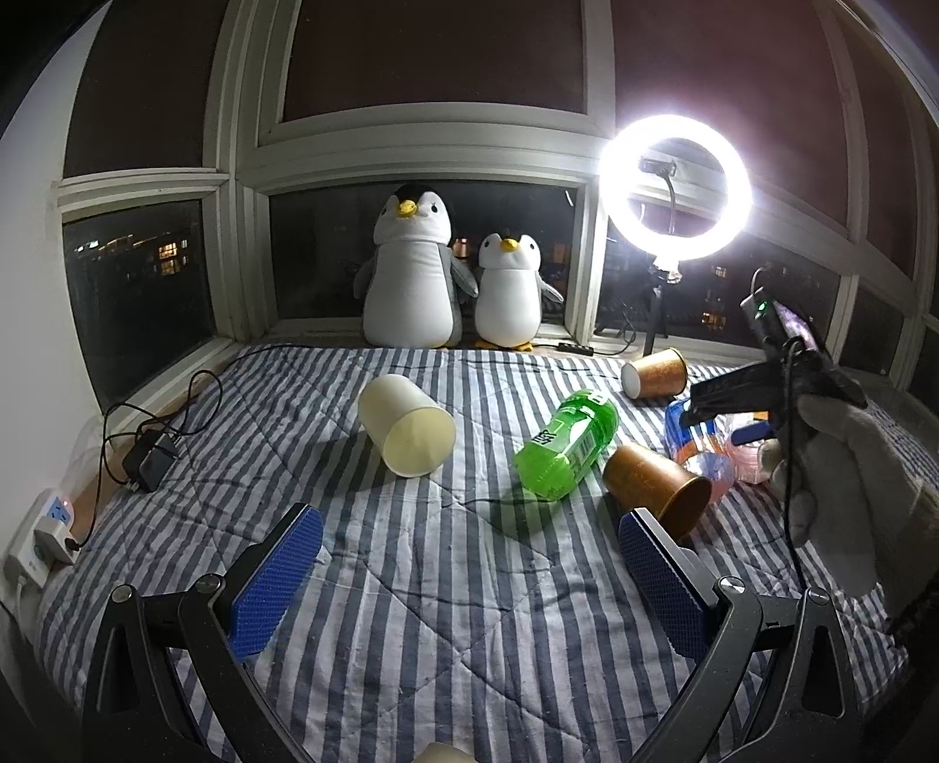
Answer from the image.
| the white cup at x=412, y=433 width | 6.7 cm. |
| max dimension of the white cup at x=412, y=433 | 11.3 cm. |
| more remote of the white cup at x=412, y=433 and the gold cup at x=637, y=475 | The white cup. |
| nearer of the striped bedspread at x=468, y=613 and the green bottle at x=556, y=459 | The striped bedspread. |
